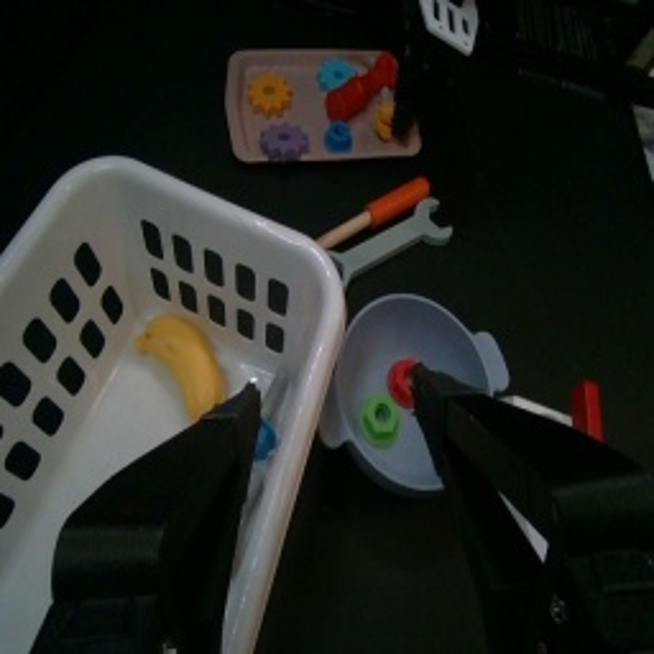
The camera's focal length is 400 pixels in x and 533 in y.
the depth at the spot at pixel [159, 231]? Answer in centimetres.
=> Depth: 29.5 centimetres.
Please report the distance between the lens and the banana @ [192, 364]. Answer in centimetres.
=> Roughly 32.3 centimetres from the viewpoint.
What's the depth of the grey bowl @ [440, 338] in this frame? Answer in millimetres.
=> Close to 346 millimetres.
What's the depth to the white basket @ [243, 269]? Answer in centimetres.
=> Depth: 28.3 centimetres.
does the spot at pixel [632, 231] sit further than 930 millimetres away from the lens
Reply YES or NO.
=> NO
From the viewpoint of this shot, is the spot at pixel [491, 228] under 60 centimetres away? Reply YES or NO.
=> YES
